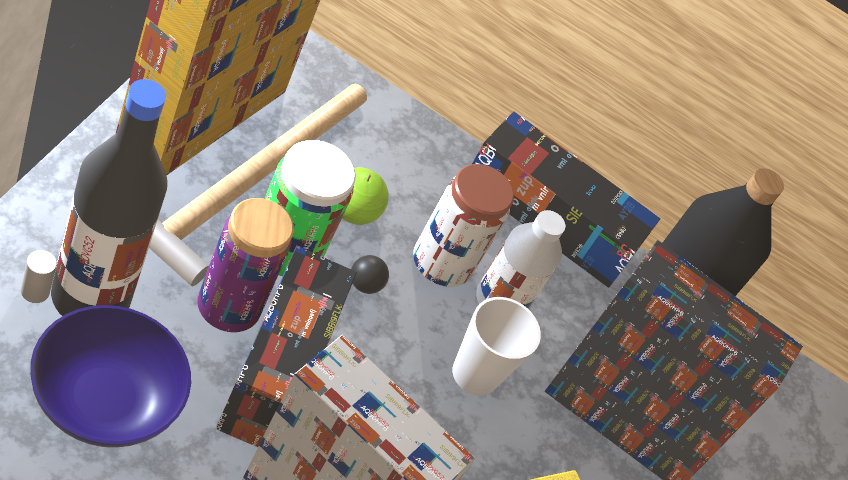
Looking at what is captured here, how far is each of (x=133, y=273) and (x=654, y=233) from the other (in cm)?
100.5

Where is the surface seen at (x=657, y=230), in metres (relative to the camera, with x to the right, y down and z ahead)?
(0.332, -0.014, 2.235)

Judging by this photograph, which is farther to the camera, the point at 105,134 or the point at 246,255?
the point at 105,134

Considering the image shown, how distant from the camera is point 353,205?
5.296ft

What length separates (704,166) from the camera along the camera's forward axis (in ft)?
6.957

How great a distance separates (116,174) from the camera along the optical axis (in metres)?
1.320

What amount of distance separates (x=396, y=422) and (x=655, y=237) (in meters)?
1.054

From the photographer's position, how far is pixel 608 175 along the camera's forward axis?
7.261 feet

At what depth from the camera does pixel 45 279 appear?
4.752 ft

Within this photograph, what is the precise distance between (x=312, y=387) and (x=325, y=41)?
639mm

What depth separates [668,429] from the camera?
5.048ft

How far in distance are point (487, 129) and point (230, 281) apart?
2.880 ft

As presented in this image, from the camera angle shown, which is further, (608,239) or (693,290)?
(608,239)

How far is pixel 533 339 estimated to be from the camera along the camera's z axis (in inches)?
60.45

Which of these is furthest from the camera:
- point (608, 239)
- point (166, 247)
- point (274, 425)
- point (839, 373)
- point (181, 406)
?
point (839, 373)

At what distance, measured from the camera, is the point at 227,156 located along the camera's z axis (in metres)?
1.652

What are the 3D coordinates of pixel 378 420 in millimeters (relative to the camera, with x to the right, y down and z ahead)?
(-36, 145, 1259)
